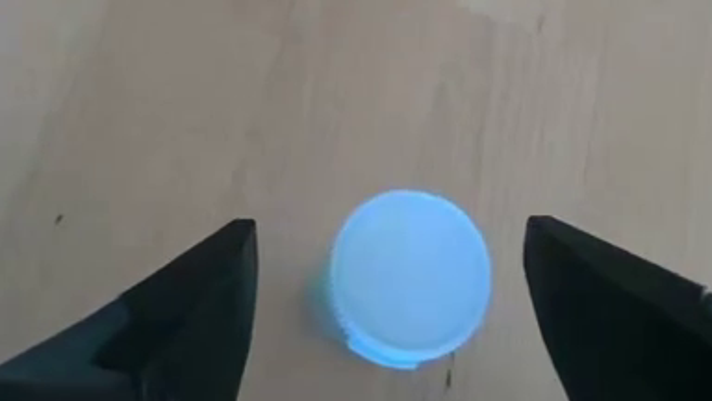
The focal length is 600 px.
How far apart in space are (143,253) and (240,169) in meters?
0.031

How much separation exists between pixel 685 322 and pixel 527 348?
9.2cm

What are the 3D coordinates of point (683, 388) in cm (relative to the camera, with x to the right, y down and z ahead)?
(3.7, 2.1, 7.1)

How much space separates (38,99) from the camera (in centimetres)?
15.2

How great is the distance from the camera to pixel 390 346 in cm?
9.1

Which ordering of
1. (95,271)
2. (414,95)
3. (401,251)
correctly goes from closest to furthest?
(401,251), (95,271), (414,95)

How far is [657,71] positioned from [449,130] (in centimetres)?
7.2

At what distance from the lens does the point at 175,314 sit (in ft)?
0.232

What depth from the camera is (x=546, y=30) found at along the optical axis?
0.595ft

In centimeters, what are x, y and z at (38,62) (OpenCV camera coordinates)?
(-8.4, -3.7, 15.4)

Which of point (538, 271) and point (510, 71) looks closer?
point (538, 271)

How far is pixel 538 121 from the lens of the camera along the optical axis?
174mm

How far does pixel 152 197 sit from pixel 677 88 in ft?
0.520

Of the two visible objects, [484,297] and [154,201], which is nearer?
[484,297]

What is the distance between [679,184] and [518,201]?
0.051 m

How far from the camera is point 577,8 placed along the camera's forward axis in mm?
185

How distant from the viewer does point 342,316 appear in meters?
0.092

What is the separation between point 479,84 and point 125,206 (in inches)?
4.05

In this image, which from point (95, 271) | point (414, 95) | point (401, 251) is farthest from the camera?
point (414, 95)

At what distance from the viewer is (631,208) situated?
0.565 ft

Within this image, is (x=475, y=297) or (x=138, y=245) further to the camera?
(x=138, y=245)

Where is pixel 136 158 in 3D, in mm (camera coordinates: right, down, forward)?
(-56, -11, 153)

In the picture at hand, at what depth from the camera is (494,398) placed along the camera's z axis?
0.154 metres
